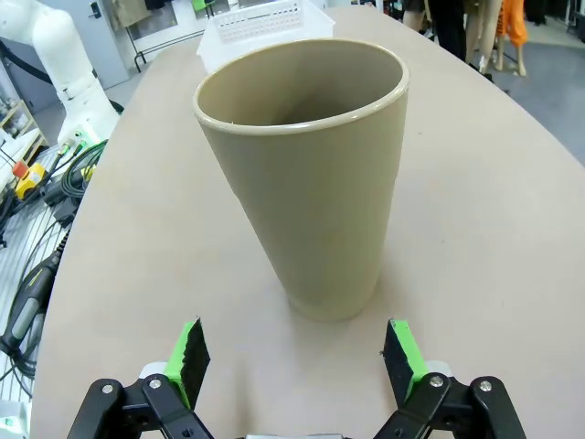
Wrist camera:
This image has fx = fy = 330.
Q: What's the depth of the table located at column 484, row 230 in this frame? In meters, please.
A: Along the camera's viewing axis, the table located at column 484, row 230 is 0.242 m out.
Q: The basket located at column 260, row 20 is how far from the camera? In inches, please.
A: The distance between the lens and the basket located at column 260, row 20 is 24.6 in.
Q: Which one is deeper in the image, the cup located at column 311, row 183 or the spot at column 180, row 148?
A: Of the spot at column 180, row 148 and the cup located at column 311, row 183, the more distant from the viewpoint is the spot at column 180, row 148.
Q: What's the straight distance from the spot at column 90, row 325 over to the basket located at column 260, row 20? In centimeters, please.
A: The Euclidean distance from the spot at column 90, row 325 to the basket located at column 260, row 20 measures 66.9 cm.
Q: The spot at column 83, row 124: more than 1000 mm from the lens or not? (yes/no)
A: No
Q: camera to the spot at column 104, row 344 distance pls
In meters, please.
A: Measured from the camera, the spot at column 104, row 344 is 0.232 m away.
